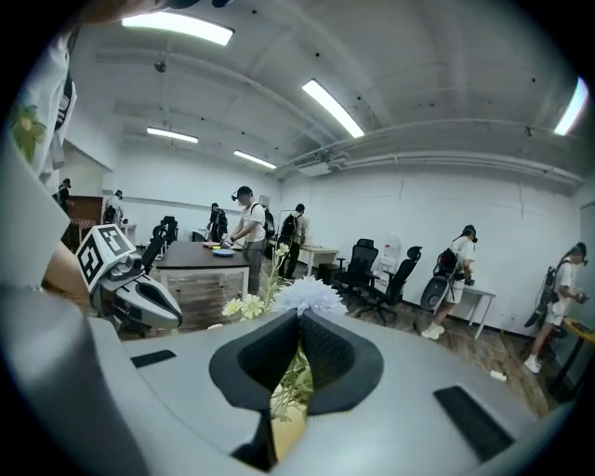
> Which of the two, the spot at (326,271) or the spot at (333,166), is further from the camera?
The spot at (333,166).
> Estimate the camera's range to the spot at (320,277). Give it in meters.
3.13 meters.
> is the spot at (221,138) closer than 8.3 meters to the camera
Yes.
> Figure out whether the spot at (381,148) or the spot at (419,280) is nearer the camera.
The spot at (419,280).
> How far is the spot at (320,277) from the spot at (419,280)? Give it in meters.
2.18 meters.
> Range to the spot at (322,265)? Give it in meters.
3.15 meters.
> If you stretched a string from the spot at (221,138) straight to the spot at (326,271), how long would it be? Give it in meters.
4.84 meters.
